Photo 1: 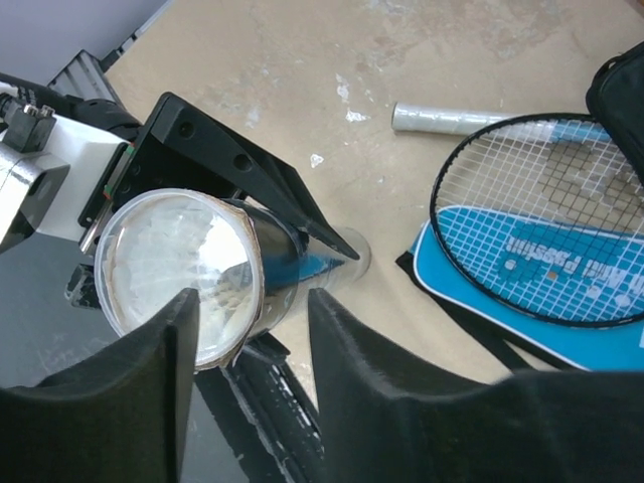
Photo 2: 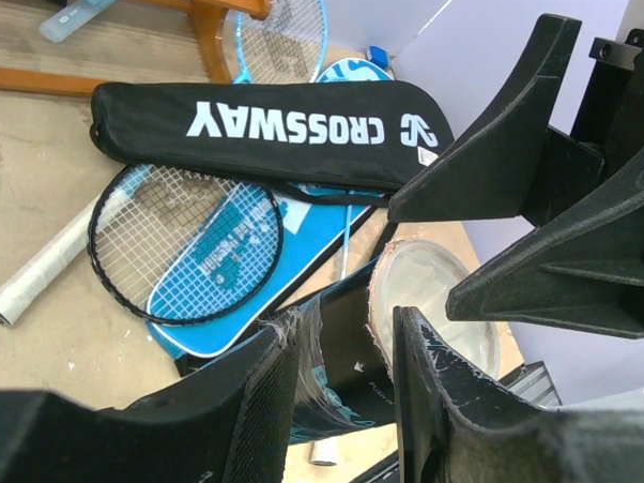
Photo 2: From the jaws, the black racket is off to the left as seen in the photo.
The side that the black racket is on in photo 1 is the right.
